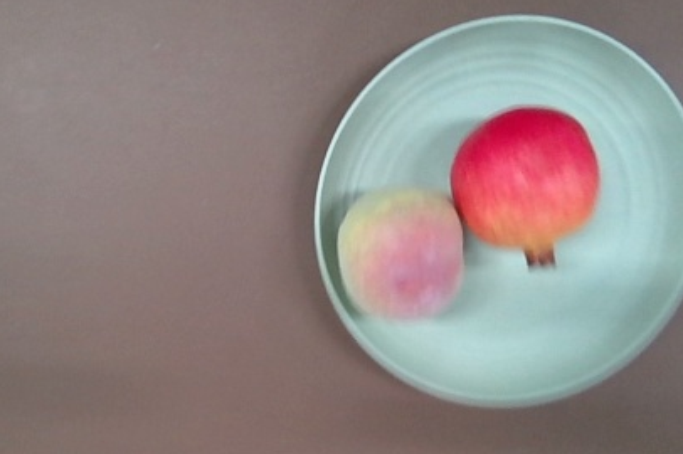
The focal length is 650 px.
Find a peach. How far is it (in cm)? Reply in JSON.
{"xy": [401, 234], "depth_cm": 34.9}
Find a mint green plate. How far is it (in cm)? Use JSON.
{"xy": [525, 338], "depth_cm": 41.0}
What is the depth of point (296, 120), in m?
0.40
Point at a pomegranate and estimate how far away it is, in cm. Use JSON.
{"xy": [525, 170], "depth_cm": 33.4}
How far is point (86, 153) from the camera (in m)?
0.41
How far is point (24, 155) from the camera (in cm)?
41.3
